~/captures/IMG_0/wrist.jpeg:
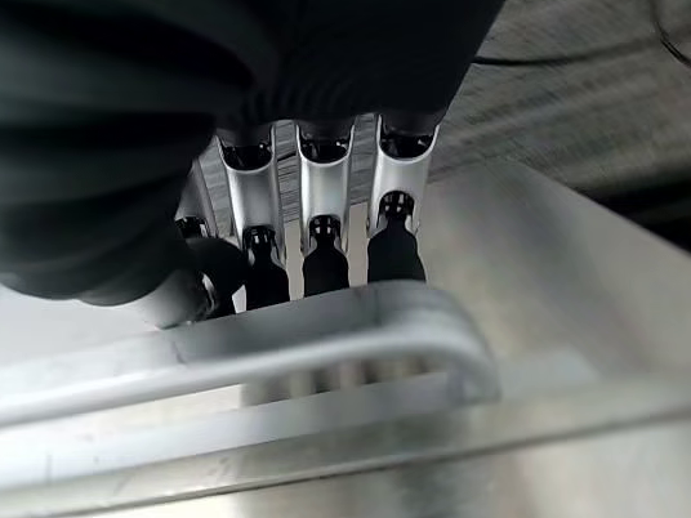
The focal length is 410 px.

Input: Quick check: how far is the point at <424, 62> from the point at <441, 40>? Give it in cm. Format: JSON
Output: {"value_cm": 0.4}
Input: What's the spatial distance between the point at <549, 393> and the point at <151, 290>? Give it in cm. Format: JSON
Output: {"value_cm": 8.1}
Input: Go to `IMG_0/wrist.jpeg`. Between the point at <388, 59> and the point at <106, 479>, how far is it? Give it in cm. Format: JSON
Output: {"value_cm": 10.1}
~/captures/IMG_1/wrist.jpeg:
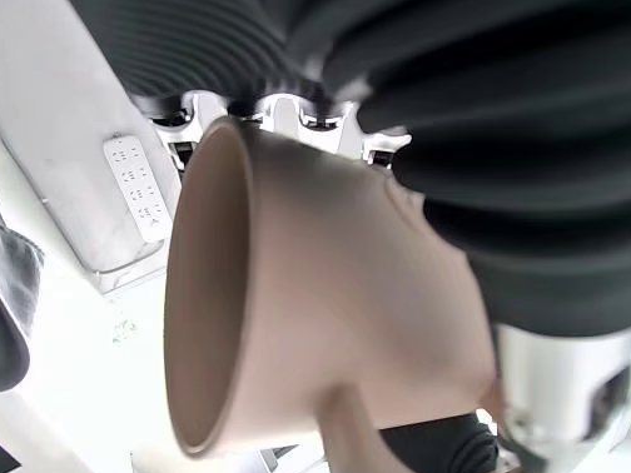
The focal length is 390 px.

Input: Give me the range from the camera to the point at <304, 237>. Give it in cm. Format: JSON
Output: {"value_cm": 8.0}
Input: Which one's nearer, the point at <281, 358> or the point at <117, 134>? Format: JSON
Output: {"value": "point at <281, 358>"}
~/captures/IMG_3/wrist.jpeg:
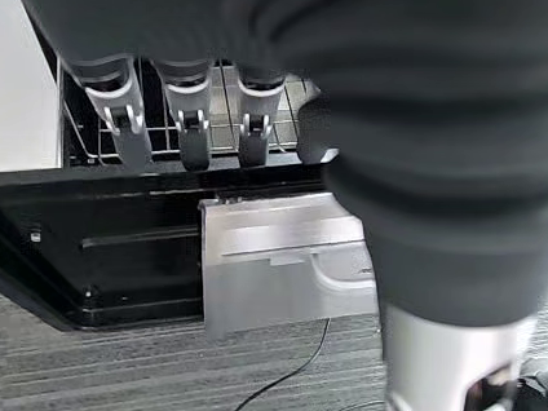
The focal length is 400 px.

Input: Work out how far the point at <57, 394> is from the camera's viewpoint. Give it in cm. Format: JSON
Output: {"value_cm": 64.6}
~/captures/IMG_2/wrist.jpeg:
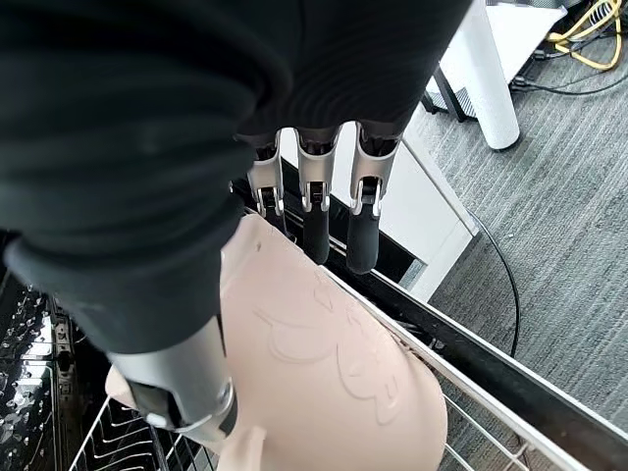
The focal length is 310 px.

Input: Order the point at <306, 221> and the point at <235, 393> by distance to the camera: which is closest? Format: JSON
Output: {"value": "point at <235, 393>"}
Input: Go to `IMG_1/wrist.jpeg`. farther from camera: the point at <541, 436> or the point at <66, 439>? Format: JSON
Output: {"value": "point at <66, 439>"}
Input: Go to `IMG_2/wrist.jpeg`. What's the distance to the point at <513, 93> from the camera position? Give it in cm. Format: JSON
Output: {"value_cm": 74.0}
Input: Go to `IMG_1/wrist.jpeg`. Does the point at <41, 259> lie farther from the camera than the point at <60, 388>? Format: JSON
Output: {"value": true}
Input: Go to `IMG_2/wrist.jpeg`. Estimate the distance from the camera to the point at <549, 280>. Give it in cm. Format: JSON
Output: {"value_cm": 58.2}
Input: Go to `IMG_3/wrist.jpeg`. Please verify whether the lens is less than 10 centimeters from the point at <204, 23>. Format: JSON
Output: {"value": true}
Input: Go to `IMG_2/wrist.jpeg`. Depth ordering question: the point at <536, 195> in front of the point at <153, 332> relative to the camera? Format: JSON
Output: {"value": false}
